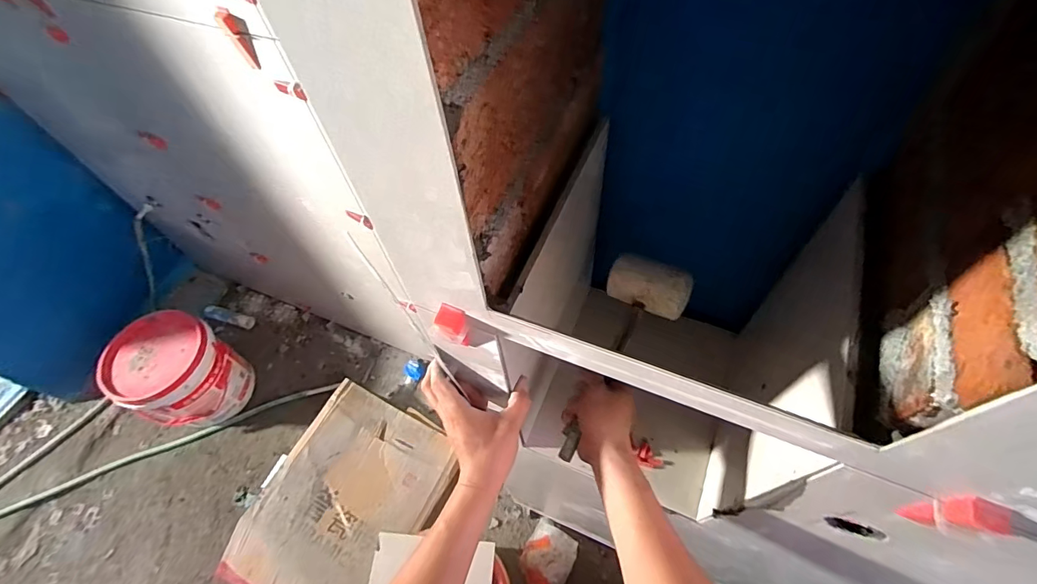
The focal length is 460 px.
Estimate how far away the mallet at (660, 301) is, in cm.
58.4
